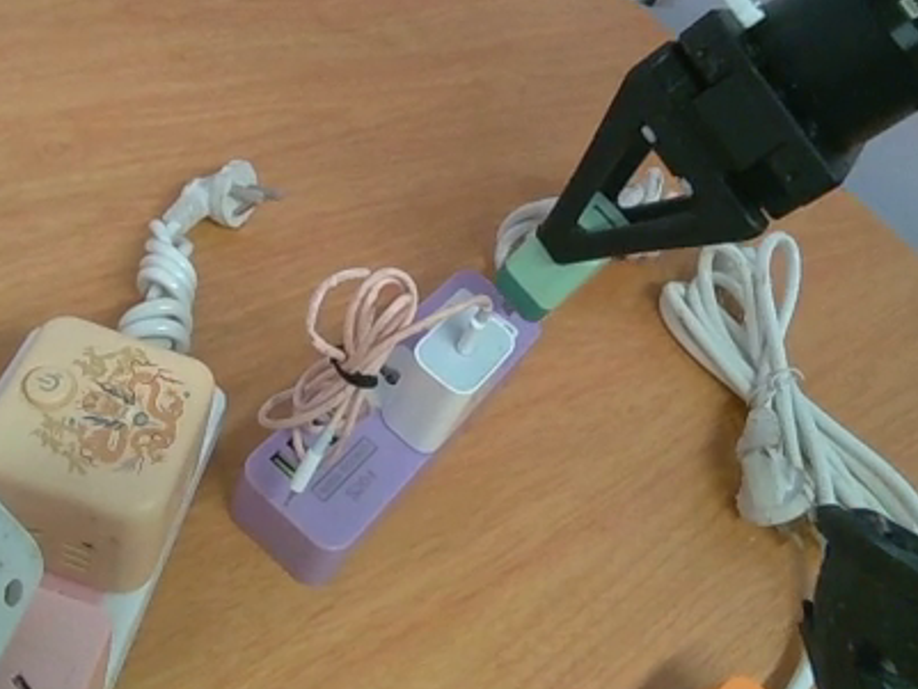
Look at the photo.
Operator: From the wrist camera's view, toward which side should the white charger @ x=452, y=367 be moved to get in line with the gripper?
Robot: left
Operator: Tell me: which way should the gripper move sideways to avoid the purple power strip @ x=307, y=532, left or right?
Robot: right
Operator: After the gripper moves 3.1 inches in its pointing direction, are the fingertips beyond the point level with the purple power strip @ x=307, y=532? (yes/no)
Robot: No.
Operator: Vertical direction only, in the image: which way is the white charger @ x=452, y=367 from the purple power strip @ x=307, y=532, up or down?
Robot: up
